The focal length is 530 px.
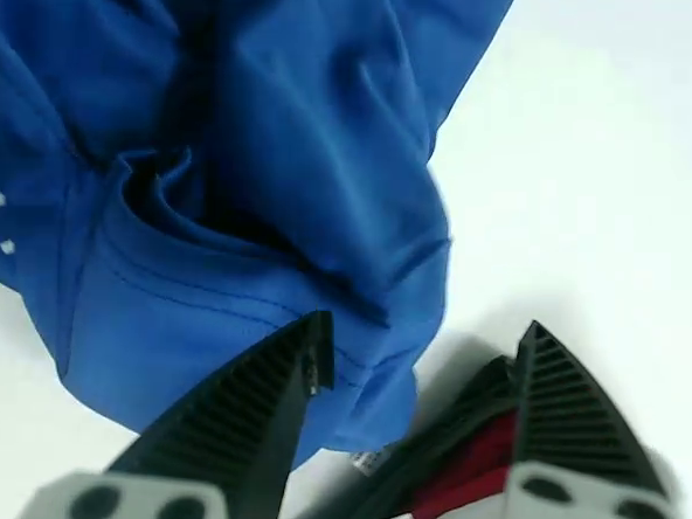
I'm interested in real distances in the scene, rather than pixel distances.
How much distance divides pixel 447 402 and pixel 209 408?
0.163 metres

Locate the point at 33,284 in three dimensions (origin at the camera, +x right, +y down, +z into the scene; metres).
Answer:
(-0.090, 0.007, 0.156)

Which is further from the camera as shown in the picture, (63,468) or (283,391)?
(63,468)

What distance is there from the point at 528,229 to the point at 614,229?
0.165ft

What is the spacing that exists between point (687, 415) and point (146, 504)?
1.054 feet

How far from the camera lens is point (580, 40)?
9.01 inches

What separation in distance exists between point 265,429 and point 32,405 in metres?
0.130

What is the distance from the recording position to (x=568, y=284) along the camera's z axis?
0.251 meters

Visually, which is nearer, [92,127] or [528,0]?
[92,127]

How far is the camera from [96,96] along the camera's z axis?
16.5 centimetres

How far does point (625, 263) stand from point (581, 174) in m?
0.055

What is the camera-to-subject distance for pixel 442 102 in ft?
0.684

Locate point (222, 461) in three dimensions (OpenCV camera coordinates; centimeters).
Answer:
(-2.0, 3.3, 8.7)

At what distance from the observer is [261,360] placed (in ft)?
0.363

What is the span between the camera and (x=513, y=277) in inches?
9.43

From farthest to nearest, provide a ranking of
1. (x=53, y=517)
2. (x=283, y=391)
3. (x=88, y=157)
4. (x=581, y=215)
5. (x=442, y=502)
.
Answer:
(x=581, y=215), (x=442, y=502), (x=88, y=157), (x=283, y=391), (x=53, y=517)

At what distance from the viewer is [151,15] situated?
16.5cm

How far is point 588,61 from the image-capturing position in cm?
23.2

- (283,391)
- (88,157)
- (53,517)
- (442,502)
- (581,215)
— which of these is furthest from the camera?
(581,215)

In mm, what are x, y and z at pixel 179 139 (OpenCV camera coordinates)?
(-54, -39, 173)

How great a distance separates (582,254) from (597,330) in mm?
42

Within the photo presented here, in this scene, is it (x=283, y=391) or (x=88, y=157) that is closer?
(x=283, y=391)

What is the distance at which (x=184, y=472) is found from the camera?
83 mm
